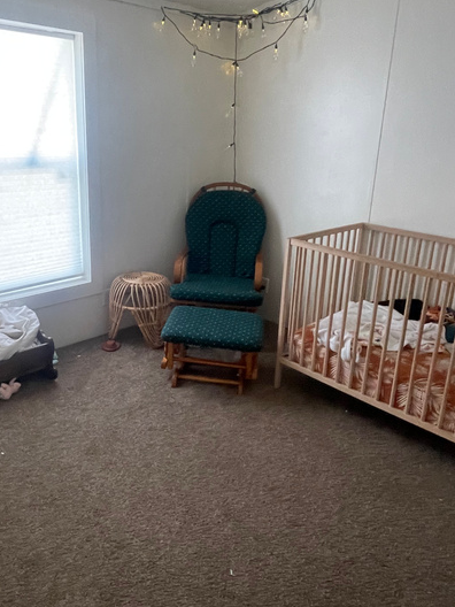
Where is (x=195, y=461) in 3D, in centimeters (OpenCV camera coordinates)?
(-15, 70, 207)

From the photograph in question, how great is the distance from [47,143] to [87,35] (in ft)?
2.30

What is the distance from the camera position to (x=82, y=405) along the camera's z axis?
244 centimetres

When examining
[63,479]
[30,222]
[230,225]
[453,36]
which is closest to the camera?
[63,479]

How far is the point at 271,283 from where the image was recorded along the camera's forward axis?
3.64 meters

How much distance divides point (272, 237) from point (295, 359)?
122 centimetres

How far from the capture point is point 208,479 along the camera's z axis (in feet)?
6.45

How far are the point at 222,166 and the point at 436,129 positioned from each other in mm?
1641

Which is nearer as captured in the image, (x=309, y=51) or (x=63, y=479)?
(x=63, y=479)

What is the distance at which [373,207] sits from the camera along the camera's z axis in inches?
113

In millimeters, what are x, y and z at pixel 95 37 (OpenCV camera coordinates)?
(-820, -1657, 2690)

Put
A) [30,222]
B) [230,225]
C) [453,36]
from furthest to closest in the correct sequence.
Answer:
[230,225] → [30,222] → [453,36]

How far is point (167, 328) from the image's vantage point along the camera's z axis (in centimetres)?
260

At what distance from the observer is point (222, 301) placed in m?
2.99

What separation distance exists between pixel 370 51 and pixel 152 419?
7.99 feet

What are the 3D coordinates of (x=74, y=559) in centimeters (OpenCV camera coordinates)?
(-53, 87, 157)

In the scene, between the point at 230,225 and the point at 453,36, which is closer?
the point at 453,36

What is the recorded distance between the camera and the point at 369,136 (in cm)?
278

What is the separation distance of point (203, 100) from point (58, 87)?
1.12m

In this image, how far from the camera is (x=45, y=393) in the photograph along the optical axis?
2528mm

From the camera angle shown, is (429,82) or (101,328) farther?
(101,328)

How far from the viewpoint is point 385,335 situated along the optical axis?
213 centimetres

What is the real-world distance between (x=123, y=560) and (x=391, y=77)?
2733 mm
